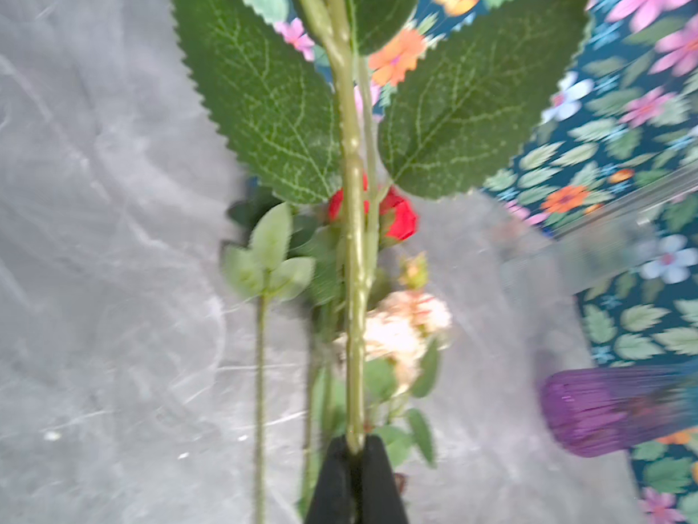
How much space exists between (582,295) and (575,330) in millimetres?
140

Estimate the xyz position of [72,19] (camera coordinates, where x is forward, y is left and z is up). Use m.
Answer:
(0.308, 0.225, 0.185)

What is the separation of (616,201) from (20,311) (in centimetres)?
95.8

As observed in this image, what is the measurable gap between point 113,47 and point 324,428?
13.58 inches

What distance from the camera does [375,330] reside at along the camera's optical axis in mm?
312

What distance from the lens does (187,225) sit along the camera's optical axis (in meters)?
0.307

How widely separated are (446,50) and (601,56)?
0.597 meters

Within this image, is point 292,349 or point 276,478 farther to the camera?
point 292,349

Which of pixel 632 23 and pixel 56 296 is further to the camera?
pixel 632 23

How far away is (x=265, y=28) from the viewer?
8.3cm

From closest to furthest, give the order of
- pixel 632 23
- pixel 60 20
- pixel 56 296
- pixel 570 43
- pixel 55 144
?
pixel 570 43, pixel 56 296, pixel 55 144, pixel 60 20, pixel 632 23

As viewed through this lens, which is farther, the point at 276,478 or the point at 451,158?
the point at 276,478

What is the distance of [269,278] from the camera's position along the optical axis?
1.048 ft

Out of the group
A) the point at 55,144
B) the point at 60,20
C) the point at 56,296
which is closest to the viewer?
the point at 56,296

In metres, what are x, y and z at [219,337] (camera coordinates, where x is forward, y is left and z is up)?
(0.290, 0.096, -0.051)

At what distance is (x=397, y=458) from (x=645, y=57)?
605mm

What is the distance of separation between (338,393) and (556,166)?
2.023ft

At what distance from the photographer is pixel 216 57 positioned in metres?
0.083

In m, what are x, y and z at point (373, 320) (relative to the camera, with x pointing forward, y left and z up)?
(0.317, -0.020, -0.045)

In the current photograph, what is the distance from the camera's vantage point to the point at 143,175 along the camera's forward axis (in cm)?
29.8

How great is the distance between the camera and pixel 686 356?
2.200ft

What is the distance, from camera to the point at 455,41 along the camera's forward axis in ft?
0.266

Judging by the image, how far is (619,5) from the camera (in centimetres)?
46.0
